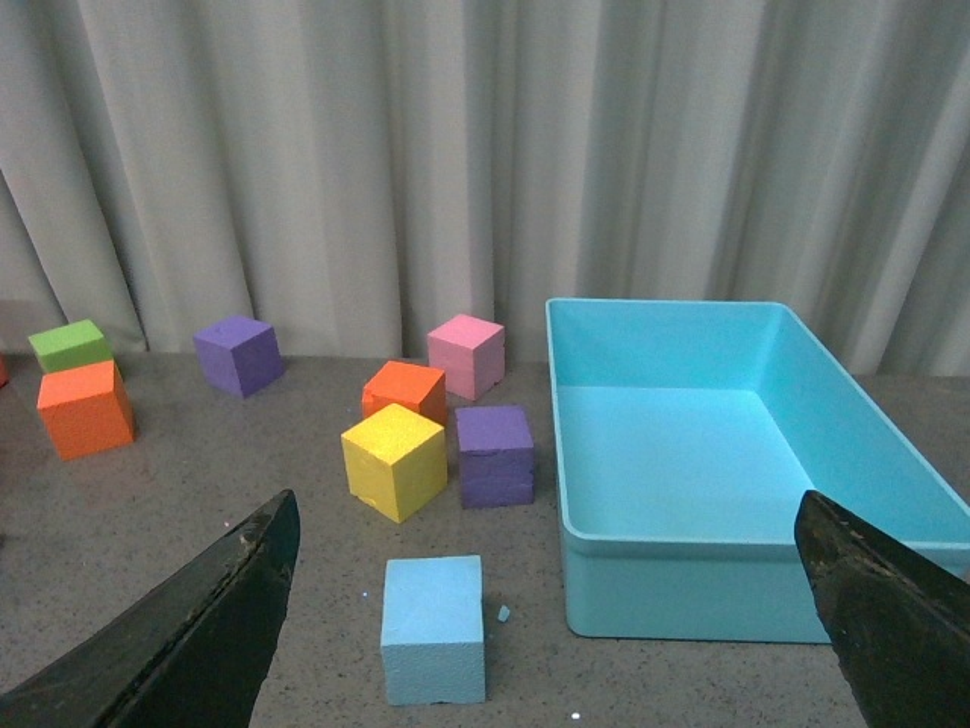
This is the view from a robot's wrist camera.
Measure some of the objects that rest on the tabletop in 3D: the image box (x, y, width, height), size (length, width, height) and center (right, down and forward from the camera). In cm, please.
light blue cube: [380, 555, 105, 150], [5.9, 5.7, 5.6], [-3.0, 16.2, 36.0] cm

